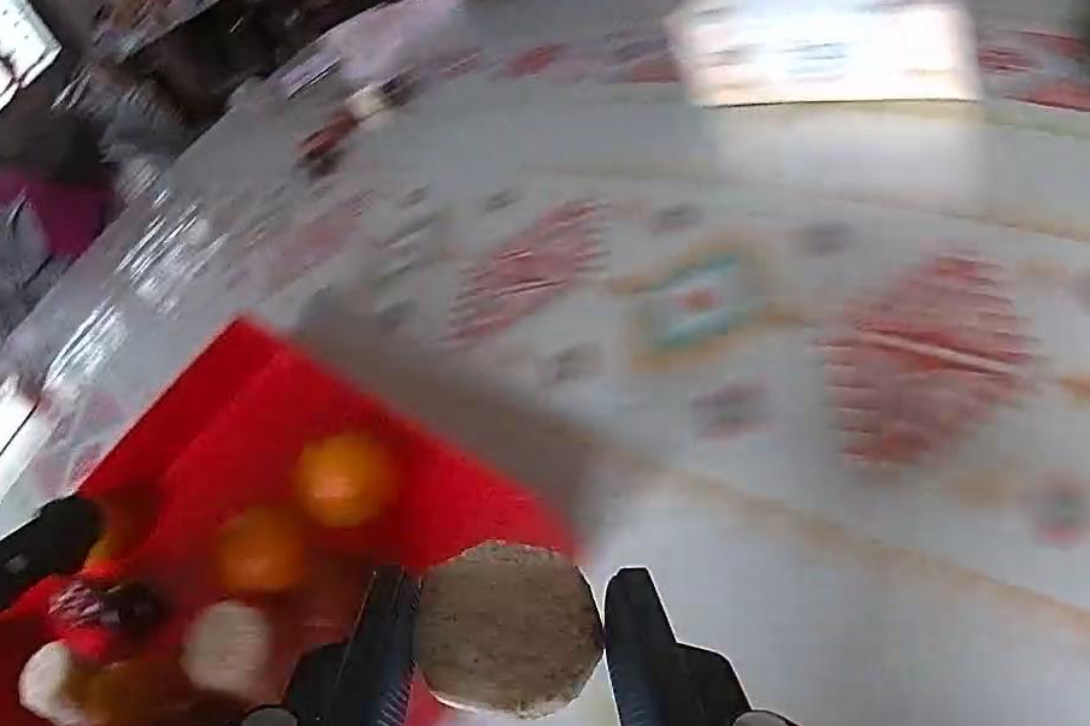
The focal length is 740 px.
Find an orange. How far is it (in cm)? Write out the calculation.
Pixel: (345, 474)
Opposite edges: (298, 496), (395, 464)
Size in the image = √((395 - 298)² + (496 - 464)²) = 102 px
Real size ≈ 3.7 cm
Depth = focal length · real size / size in the image = 740 · 3.7 / 102 = 26.8 cm
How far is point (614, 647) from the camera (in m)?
0.103
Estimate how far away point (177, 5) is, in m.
3.352
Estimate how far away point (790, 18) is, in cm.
28.8
